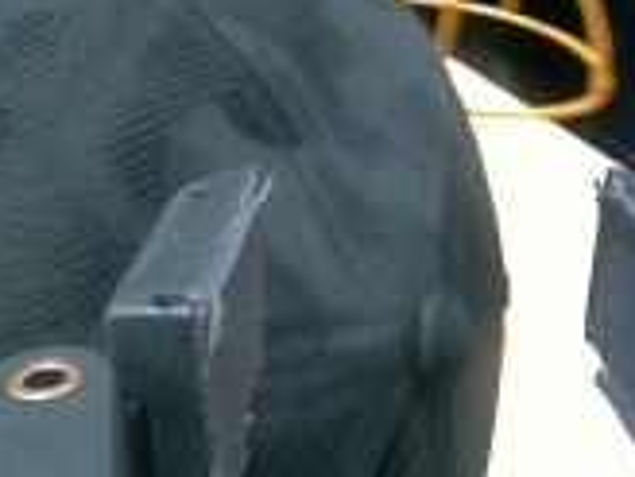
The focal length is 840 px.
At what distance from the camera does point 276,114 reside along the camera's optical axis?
0.168 meters

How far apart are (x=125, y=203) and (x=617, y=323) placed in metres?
0.091

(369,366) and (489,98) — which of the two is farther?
(489,98)

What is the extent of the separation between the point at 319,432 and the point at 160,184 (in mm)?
54

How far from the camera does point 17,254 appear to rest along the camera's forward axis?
0.496 feet

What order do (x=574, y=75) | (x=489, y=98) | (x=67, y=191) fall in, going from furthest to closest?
(x=574, y=75)
(x=489, y=98)
(x=67, y=191)

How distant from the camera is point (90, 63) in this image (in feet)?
0.539

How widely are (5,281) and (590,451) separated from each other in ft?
1.249

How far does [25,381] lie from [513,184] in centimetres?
65.4

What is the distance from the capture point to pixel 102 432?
0.216ft

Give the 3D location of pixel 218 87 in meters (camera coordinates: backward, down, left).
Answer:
(-0.166, -0.030, 0.019)

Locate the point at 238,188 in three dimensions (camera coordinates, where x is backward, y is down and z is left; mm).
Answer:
(-103, -6, 10)

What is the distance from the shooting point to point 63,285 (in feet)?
0.495

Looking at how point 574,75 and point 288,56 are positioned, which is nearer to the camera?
point 288,56

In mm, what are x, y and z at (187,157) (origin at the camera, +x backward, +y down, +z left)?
(-161, -16, 25)

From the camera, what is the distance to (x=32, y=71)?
0.537 feet

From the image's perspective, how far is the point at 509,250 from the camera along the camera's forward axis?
0.611m

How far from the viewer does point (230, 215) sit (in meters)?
0.093

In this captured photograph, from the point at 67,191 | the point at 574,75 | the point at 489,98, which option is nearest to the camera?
the point at 67,191

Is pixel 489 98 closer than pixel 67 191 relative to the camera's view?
No

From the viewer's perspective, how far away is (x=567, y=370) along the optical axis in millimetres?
508

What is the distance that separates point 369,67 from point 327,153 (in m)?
0.028

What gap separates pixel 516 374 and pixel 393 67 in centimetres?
34.7
